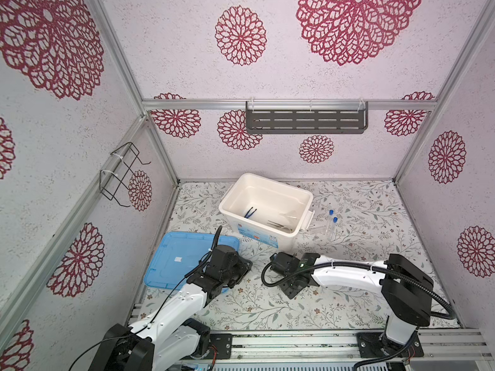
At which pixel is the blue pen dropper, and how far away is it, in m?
(246, 216), 1.085 m
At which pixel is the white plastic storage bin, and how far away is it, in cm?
(256, 207), 111.8 cm
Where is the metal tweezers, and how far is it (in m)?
(270, 222), 1.064 m
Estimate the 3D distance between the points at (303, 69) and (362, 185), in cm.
64.7
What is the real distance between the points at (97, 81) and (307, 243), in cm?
92.9
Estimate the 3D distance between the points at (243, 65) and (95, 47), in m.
0.457
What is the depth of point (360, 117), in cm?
95.3
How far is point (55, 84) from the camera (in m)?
0.593
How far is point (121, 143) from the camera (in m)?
0.843
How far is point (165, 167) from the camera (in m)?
1.182
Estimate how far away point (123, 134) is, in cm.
86.4
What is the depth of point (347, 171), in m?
1.264
